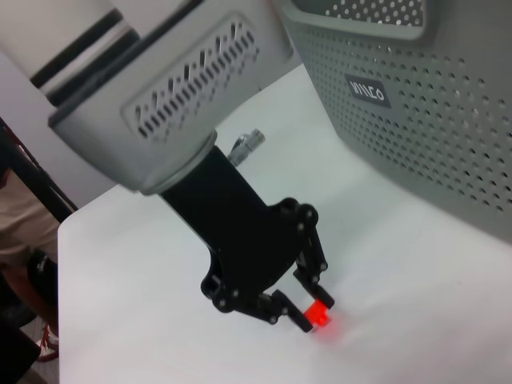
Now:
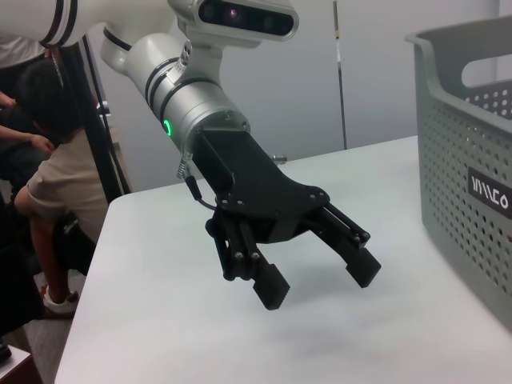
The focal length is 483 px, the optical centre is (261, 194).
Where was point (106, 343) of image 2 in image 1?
[94, 356]
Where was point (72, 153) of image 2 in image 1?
[13, 194]
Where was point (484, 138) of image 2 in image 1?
[343, 43]
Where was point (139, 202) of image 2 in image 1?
[87, 218]
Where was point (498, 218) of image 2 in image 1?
[381, 111]
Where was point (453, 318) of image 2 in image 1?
[382, 210]
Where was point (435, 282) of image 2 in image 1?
[361, 185]
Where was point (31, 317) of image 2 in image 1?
[30, 360]
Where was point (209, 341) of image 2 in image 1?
[183, 317]
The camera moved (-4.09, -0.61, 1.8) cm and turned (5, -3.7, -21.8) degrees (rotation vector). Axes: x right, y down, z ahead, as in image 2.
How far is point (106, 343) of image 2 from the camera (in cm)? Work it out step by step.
In image 1: (94, 356)
Lens distortion: small
With the camera's turn undone = (94, 356) rotated by (-5, 3.7, 21.8) degrees = (68, 330)
Parallax in x = 68 - 106 = -38 px
Pixels from centre = 68 - 261 = -193 px
Depth = (focal length * move right - pixels from centre * move ahead) / parallax = (483 * (-4.09) - (-193) * 1.8) / (-38) = (-1975.47 - (-347.4)) / (-38) = -1628.07 / (-38) = 42.8 cm
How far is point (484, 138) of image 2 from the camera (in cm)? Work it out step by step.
In image 1: (343, 43)
Lens distortion: small
With the camera's turn undone = (343, 43) rotated by (-5, 3.7, 21.8) degrees = (415, 132)
Parallax in x = 415 - 484 = -69 px
Pixels from centre = 415 - 261 = 154 px
Depth = (focal length * move right - pixels from centre * move ahead) / parallax = (483 * (-4.09) - 154 * 1.8) / (-69) = (-1975.47 - 277.2) / (-69) = -2252.67 / (-69) = 32.6 cm
